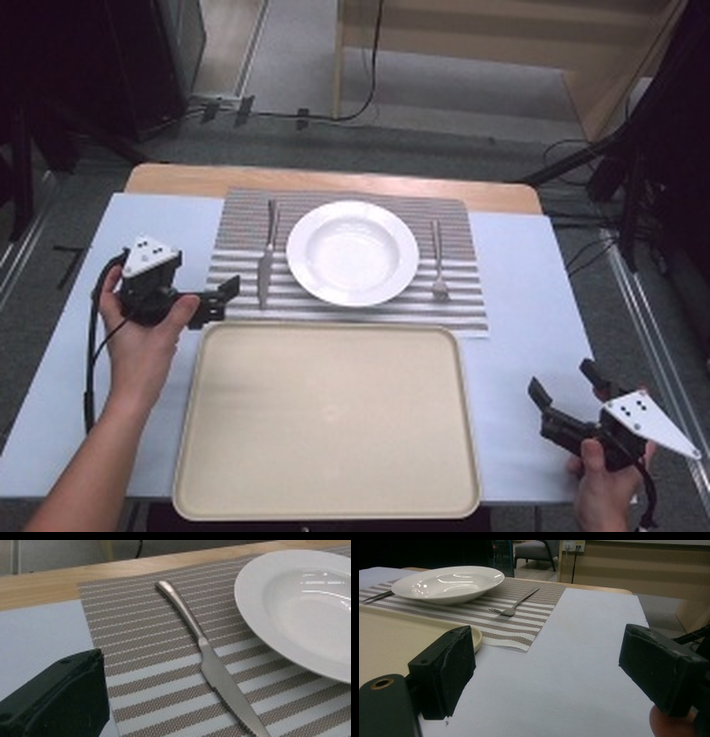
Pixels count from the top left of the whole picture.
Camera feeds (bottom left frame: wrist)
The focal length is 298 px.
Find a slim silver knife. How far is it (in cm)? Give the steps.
Location: (216, 670)
Opposite edges: (203, 676), (223, 664)
Size in the image = sqrt((223 - 203)^2 + (676 - 664)^2) = 23 px
Physical size ≈ 2.1 cm
Depth = focal length * physical size / size in the image = 298 * 2.1 / 23 = 27.2 cm
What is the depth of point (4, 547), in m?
1.648
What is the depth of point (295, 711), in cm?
24.2
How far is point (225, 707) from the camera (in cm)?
23.9
